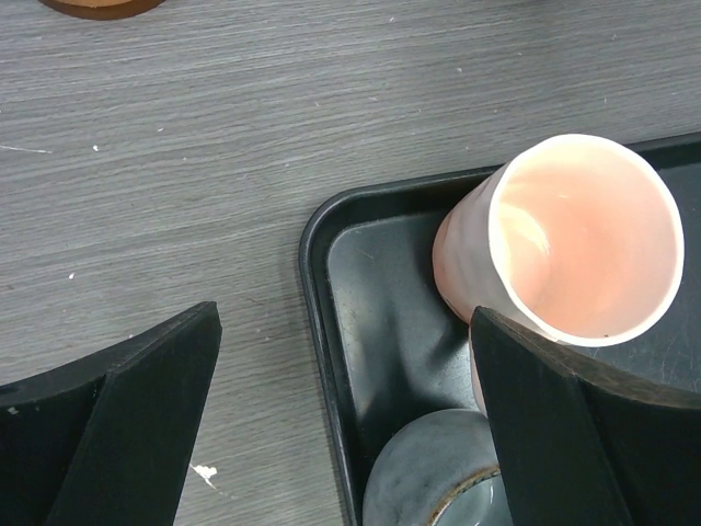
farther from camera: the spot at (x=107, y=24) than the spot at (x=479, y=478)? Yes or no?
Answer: Yes.
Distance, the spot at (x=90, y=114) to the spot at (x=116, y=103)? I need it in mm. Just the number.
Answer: 16
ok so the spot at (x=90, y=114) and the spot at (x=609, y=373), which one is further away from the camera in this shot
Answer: spot at (x=90, y=114)
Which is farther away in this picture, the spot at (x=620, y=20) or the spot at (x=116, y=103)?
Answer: spot at (x=620, y=20)
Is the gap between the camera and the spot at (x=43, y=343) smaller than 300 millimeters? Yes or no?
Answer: Yes.
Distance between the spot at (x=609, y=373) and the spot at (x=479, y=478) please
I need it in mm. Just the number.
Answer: 85
